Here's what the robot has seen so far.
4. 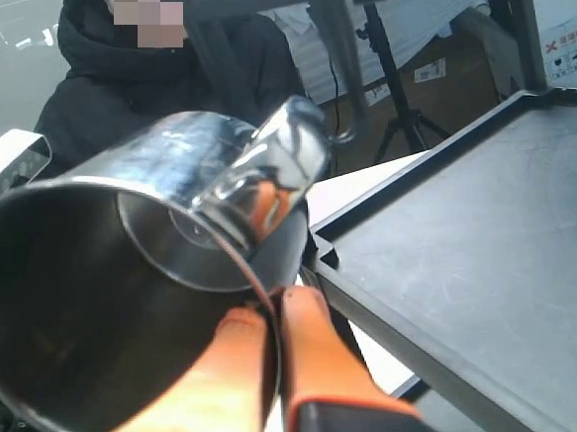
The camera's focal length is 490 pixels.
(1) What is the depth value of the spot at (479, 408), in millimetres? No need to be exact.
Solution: 174 millimetres
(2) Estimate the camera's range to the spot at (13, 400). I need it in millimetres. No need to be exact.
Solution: 124 millimetres
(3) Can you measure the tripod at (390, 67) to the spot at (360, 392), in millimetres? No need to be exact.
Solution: 1330 millimetres
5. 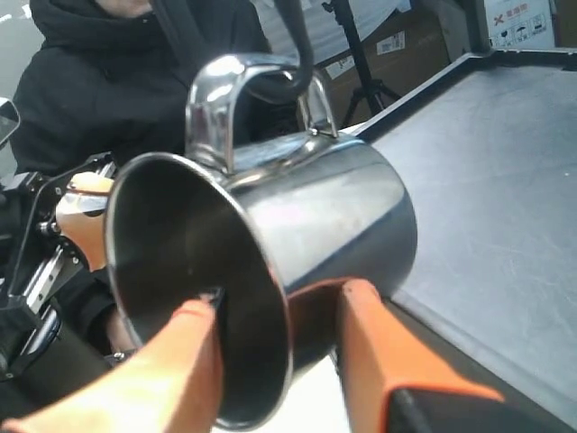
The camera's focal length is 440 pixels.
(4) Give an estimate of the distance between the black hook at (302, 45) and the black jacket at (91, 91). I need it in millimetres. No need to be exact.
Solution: 703 millimetres
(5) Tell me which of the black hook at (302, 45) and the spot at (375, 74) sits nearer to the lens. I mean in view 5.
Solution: the black hook at (302, 45)
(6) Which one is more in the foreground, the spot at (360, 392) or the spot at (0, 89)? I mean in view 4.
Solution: the spot at (360, 392)
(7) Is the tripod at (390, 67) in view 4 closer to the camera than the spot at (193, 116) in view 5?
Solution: nope
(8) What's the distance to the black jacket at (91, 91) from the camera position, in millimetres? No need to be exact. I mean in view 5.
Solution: 732 millimetres
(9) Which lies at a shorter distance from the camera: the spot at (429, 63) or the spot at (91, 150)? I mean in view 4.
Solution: the spot at (91, 150)
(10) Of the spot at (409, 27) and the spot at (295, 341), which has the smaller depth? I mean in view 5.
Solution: the spot at (295, 341)
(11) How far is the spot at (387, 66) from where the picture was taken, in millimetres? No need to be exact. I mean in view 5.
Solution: 1652 millimetres
